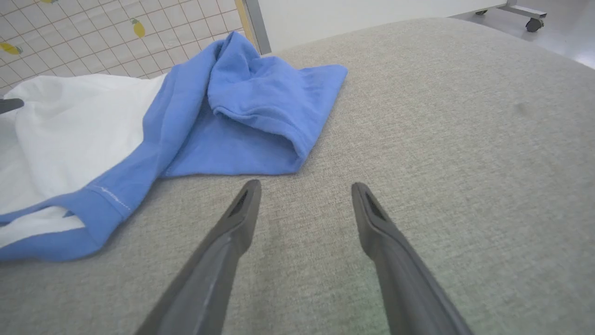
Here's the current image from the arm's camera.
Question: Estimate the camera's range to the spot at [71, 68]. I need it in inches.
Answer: ~25.9 in

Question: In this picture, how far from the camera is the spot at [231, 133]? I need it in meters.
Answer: ~0.159 m

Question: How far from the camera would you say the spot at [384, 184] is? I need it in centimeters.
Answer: ~12.0 cm

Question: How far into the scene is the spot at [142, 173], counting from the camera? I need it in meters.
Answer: ~0.140 m

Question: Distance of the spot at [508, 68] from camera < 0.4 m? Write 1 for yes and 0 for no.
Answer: 1

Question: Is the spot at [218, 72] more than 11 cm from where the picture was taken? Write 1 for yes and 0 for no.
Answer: 1

